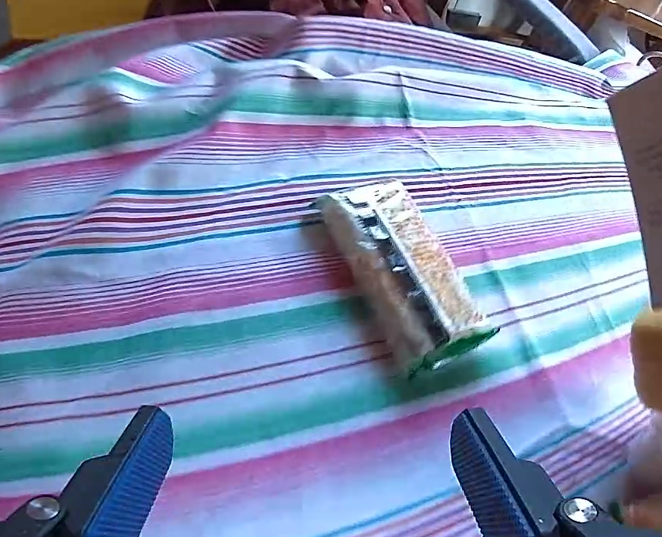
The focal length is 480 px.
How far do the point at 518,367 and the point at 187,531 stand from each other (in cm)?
17.9

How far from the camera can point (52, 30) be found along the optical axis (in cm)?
60.2

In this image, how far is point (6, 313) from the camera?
181 mm

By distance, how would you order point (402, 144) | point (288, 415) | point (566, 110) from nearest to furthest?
1. point (288, 415)
2. point (402, 144)
3. point (566, 110)

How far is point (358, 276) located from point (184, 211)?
0.095 meters

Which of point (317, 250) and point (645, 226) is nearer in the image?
point (645, 226)

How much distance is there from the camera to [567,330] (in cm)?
25.4

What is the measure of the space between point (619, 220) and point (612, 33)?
0.775 metres

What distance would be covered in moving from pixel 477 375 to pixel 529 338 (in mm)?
44

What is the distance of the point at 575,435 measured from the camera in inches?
8.55

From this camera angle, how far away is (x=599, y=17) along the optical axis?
2.220 feet

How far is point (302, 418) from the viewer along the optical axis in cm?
19.4

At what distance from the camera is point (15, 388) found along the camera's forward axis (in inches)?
6.55

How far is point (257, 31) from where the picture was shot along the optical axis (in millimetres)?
314

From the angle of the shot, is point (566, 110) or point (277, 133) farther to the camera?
point (566, 110)

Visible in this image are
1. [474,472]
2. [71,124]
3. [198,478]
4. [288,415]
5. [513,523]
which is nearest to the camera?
[513,523]

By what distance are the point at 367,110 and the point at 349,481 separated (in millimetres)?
224

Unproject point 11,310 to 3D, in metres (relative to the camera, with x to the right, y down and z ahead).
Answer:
(-0.147, 0.018, 0.182)

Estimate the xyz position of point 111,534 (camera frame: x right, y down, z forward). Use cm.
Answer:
(-4.0, 4.9, 7.1)

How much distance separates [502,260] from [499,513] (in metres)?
0.209

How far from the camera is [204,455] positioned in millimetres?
175

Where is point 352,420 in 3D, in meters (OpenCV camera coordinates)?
(0.010, 0.066, 0.198)
